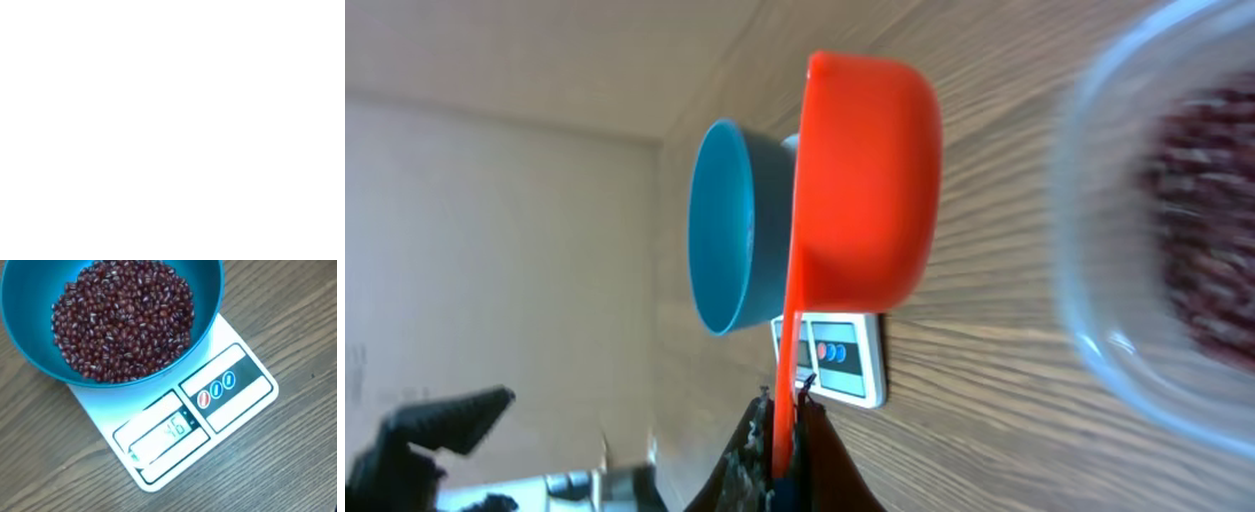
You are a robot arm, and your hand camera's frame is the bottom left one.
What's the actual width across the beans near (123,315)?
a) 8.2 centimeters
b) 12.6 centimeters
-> b
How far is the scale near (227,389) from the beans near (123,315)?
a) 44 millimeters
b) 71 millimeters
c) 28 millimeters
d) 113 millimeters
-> d
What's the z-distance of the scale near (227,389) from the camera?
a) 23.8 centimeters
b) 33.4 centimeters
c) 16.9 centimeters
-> b
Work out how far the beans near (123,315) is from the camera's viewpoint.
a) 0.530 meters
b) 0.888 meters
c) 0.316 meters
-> c
